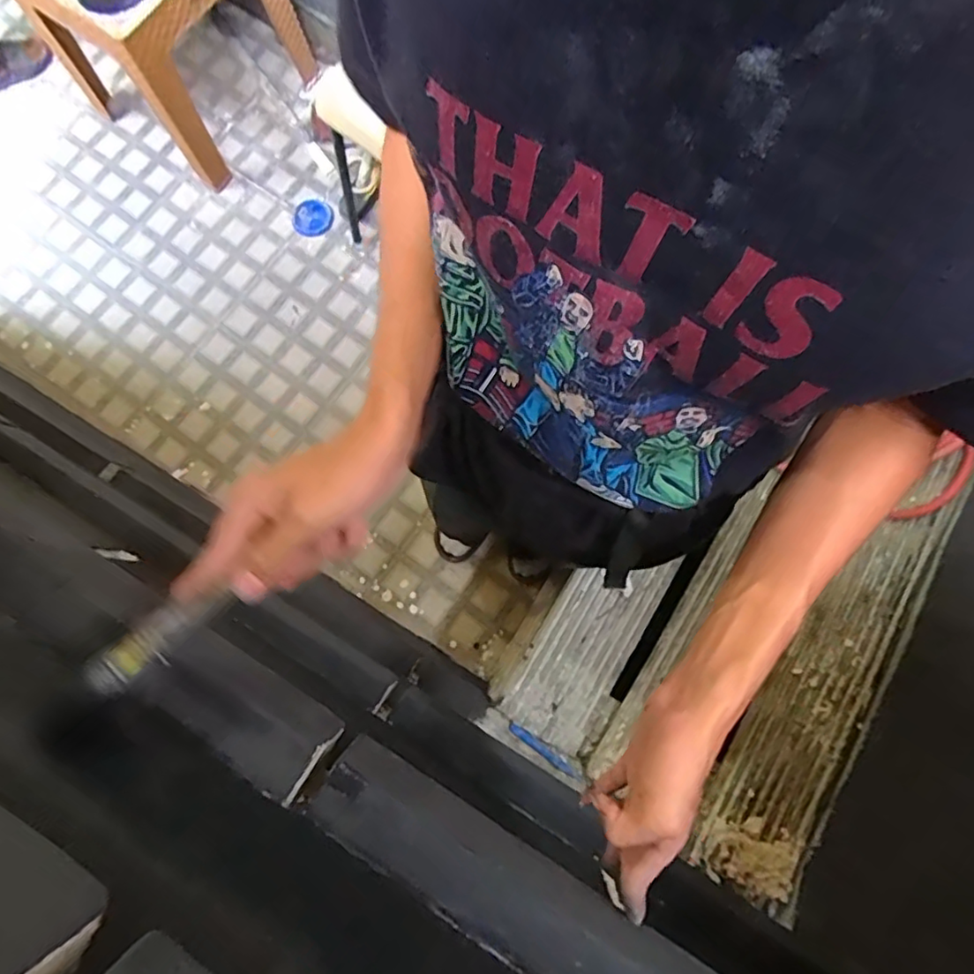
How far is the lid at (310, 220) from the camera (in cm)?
168.3
